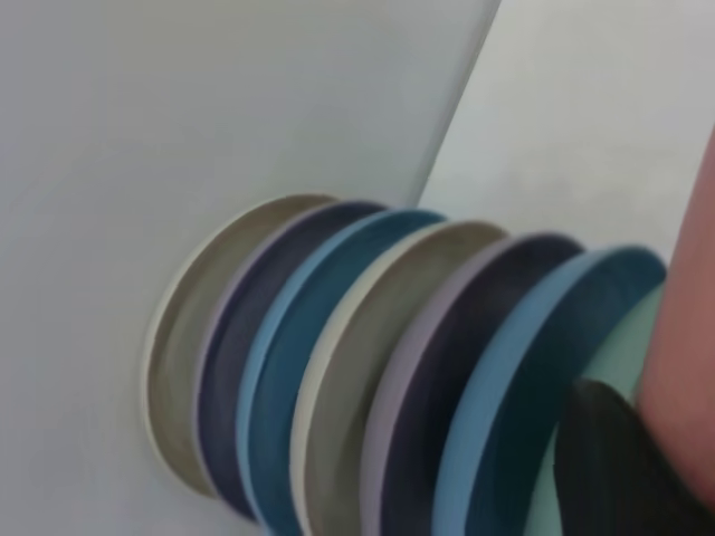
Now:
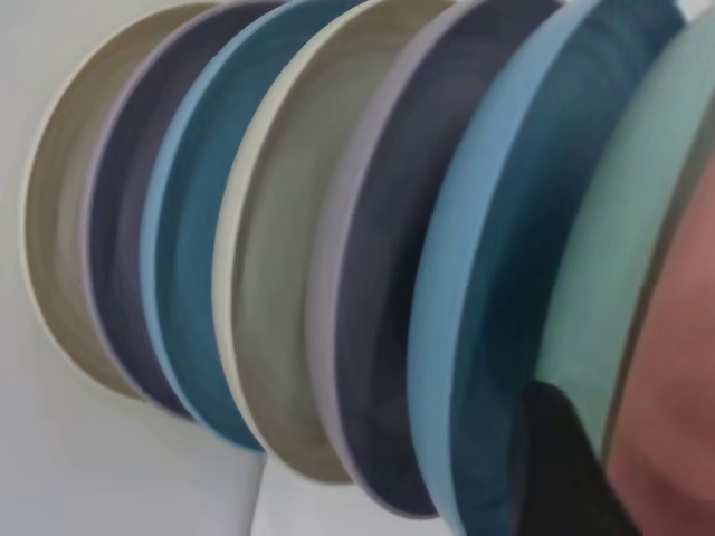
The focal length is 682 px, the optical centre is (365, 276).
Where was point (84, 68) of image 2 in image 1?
[227, 225]
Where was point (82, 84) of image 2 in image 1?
[222, 236]
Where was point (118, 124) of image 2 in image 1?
[248, 271]
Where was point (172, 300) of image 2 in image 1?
[259, 406]
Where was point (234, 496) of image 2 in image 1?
out of view
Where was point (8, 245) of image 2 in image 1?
[134, 341]
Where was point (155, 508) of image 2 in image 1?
out of view
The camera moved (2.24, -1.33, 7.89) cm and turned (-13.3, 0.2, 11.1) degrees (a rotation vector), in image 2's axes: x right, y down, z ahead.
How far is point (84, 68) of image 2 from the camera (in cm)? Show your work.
In image 1: (227, 225)
Lens distortion: small
Corrected for the turn = (227, 225) rotated by (13.3, -0.2, -11.1) degrees = (196, 91)
Disparity in x = 196 - 84 = 112 px
Pixels from centre = 196 - 365 = -169 px
Depth = (focal length * move right - pixels from centre * move ahead) / disparity = (682 * 2.24 - (-169) * 7.89) / 112 = (1527.68 - (-1333.41)) / 112 = 2861.09 / 112 = 25.5 cm
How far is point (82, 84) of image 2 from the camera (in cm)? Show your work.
In image 1: (222, 236)
Lens distortion: small
Corrected for the turn = (222, 236) rotated by (13.3, -0.2, -11.1) degrees = (193, 103)
Disparity in x = 193 - 82 = 111 px
Pixels from centre = 193 - 365 = -172 px
Depth = (focal length * move right - pixels from centre * move ahead) / disparity = (682 * 2.24 - (-172) * 7.89) / 111 = (1527.68 - (-1357.08)) / 111 = 2884.76 / 111 = 26.0 cm
